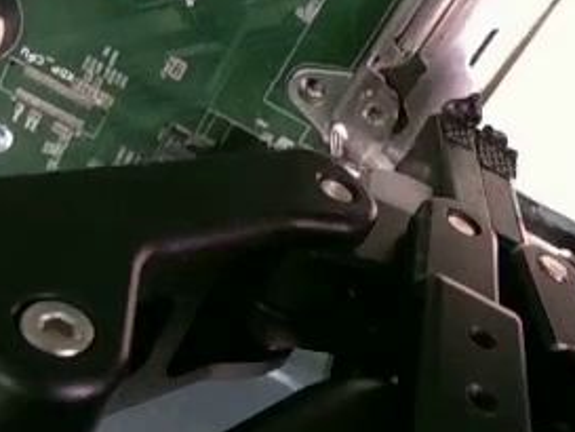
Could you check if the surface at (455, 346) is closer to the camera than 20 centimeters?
Yep
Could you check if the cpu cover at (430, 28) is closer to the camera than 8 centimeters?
Nope
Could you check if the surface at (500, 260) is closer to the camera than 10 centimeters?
Nope
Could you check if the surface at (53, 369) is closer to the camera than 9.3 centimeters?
Yep
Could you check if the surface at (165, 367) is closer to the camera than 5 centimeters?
Nope
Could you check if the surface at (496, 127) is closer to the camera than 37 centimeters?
Yep
